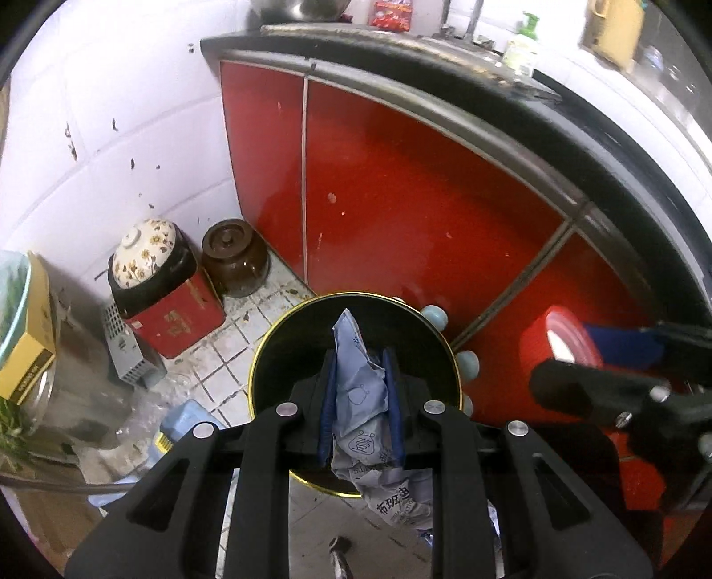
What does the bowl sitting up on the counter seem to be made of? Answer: It seems to be made of shiny metal.
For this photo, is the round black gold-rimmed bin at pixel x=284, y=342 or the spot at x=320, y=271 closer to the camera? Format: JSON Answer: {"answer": "round black gold-rimmed bin at pixel x=284, y=342"}
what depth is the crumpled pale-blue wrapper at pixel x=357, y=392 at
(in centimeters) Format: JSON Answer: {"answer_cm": 10.2}
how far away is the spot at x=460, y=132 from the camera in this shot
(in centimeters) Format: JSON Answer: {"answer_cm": 22.0}
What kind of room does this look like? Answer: A kitchen with a tiled floor
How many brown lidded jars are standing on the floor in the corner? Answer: There is one brown lidded jar in the corner.
